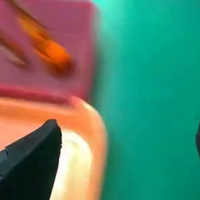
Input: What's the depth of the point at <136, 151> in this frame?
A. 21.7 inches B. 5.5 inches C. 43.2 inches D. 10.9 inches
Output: D
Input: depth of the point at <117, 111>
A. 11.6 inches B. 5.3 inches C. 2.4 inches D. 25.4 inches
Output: A
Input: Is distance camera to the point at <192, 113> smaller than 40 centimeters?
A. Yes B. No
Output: A
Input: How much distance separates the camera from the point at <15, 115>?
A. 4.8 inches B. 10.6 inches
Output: B
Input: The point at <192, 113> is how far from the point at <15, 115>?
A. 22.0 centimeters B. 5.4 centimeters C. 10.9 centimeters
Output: A
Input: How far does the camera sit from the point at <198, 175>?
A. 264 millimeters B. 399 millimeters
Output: A
